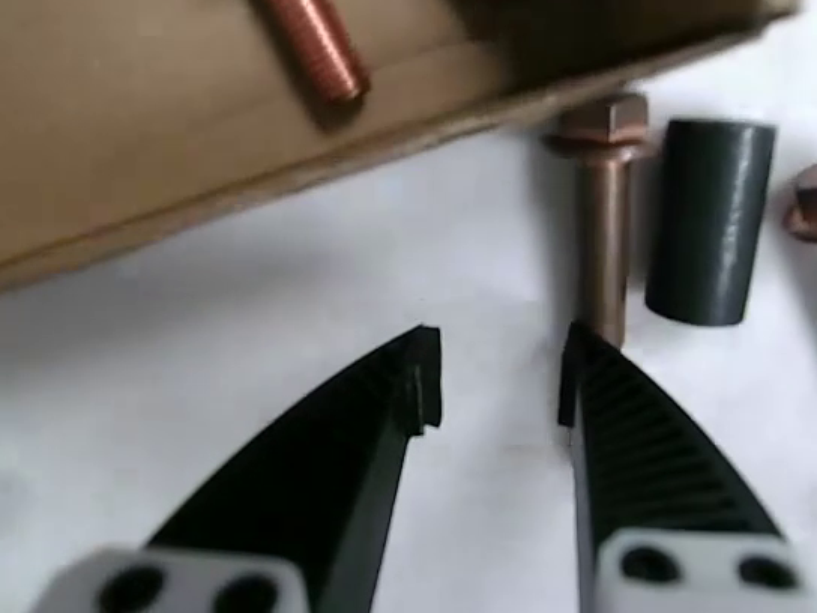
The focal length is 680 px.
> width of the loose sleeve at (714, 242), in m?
I'd estimate 0.017 meters.
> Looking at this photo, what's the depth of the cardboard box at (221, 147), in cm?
Depth: 12.3 centimeters.
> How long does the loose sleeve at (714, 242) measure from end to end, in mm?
Looks like 35 millimeters.
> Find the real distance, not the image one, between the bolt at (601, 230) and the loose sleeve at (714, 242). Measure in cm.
Best guess: 1.9 centimeters.
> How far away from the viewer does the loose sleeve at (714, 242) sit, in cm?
The depth is 11.4 centimeters.
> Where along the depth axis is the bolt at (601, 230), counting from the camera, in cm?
Looks like 12.1 centimeters.
